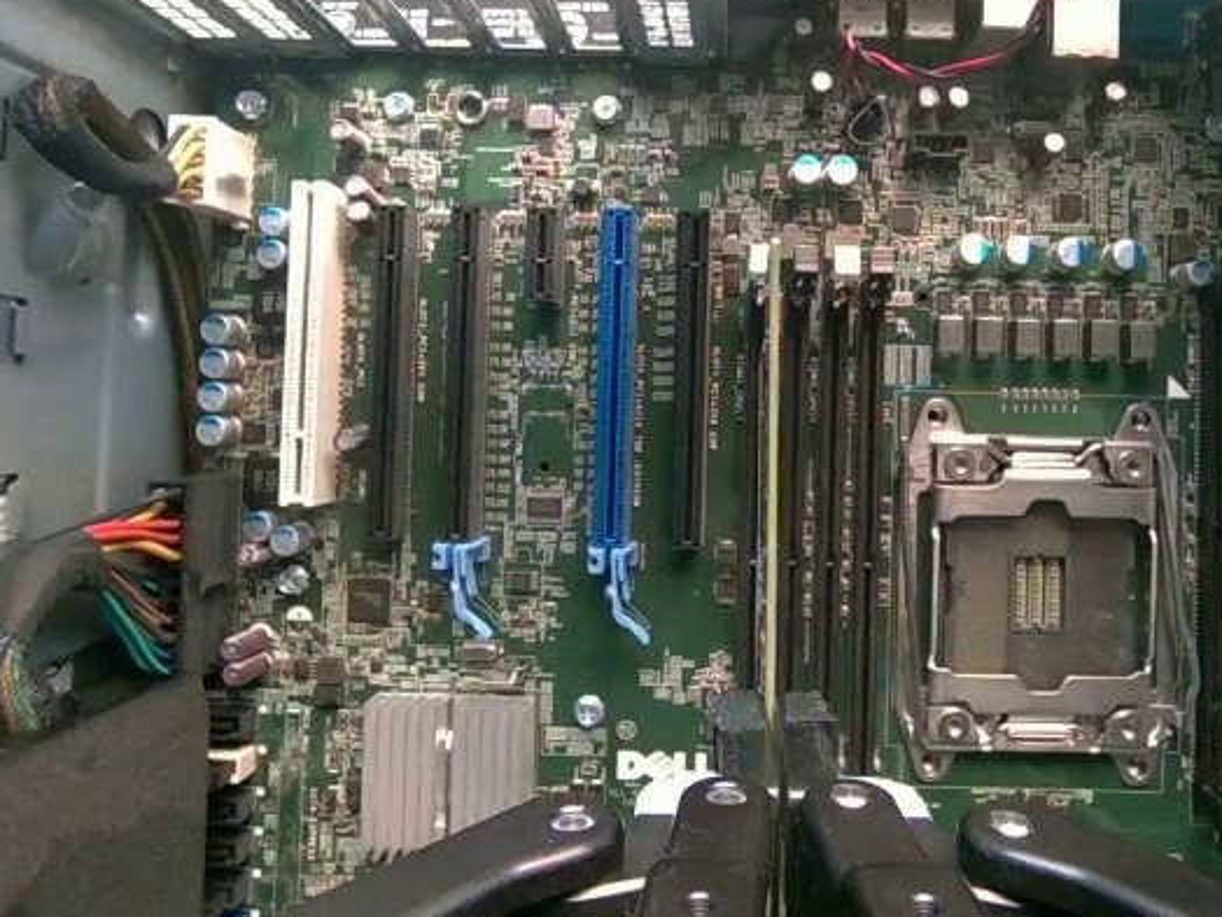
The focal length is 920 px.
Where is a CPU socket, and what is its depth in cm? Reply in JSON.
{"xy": [1041, 624], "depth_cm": 24.8}
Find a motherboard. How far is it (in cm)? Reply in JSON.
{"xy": [642, 397], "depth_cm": 25.4}
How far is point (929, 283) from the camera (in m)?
0.25
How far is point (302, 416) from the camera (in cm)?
24.1
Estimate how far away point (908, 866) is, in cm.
9.1
